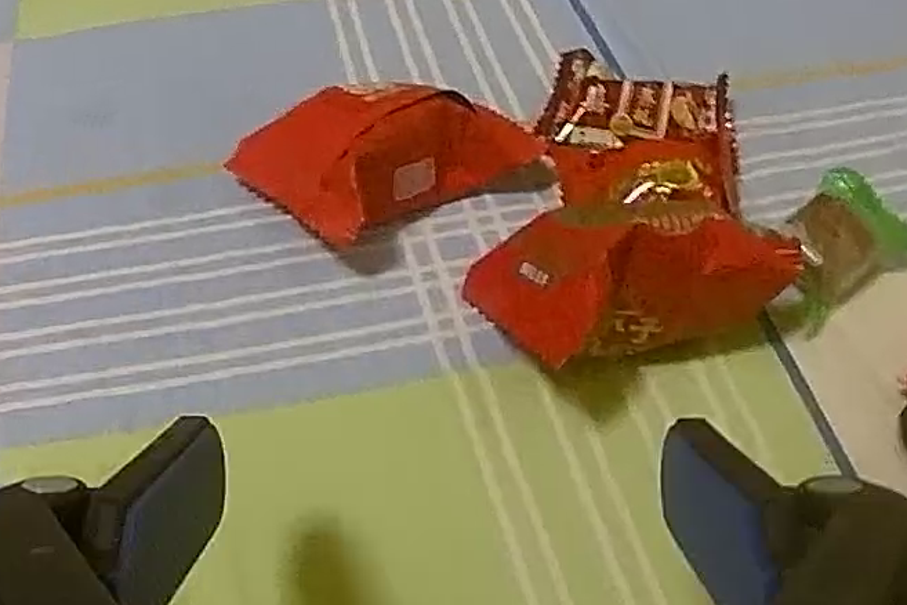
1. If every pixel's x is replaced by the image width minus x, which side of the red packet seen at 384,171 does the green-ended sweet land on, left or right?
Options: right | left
left
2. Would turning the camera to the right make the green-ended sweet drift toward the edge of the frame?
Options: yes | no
no
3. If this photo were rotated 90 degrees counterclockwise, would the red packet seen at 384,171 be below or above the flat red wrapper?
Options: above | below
below
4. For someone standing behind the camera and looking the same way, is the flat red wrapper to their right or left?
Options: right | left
right
